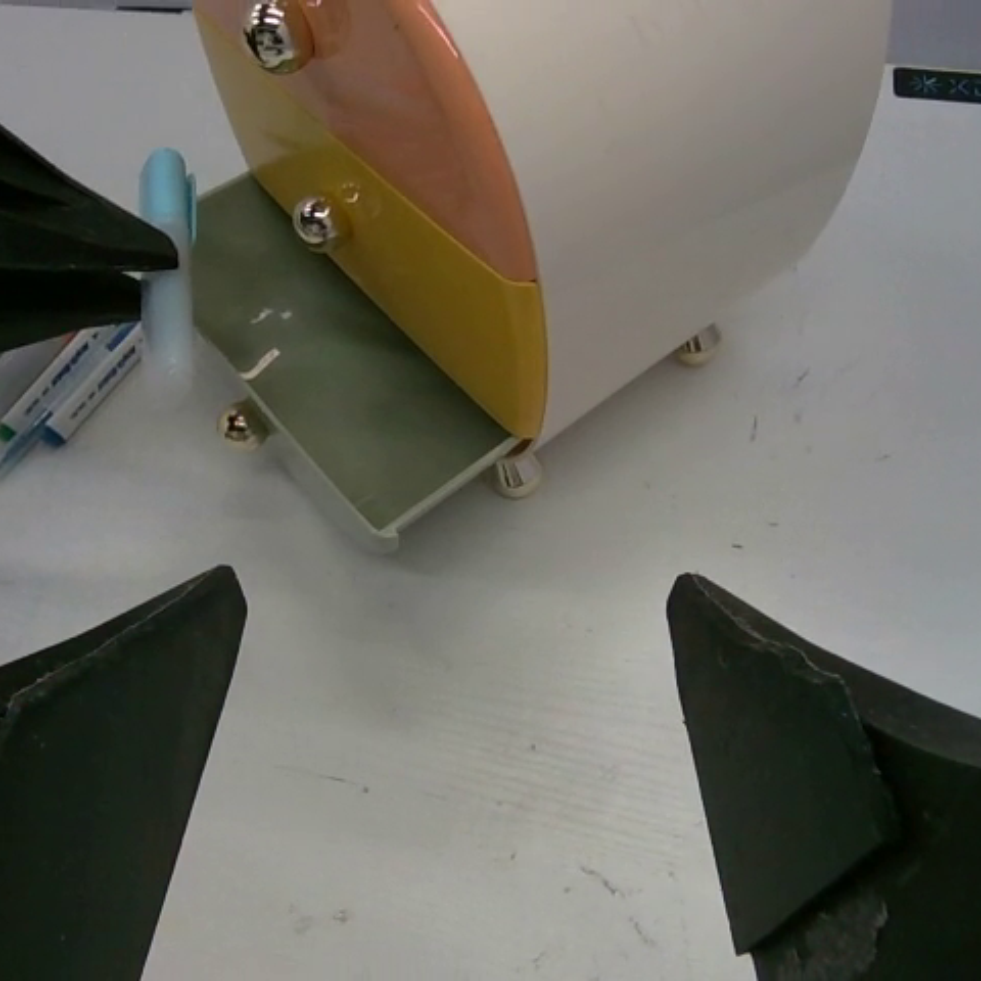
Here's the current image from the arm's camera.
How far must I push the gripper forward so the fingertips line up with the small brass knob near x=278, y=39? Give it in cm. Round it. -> About 19 cm, forward only.
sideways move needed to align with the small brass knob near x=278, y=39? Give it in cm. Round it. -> 6 cm to the left, more or less.
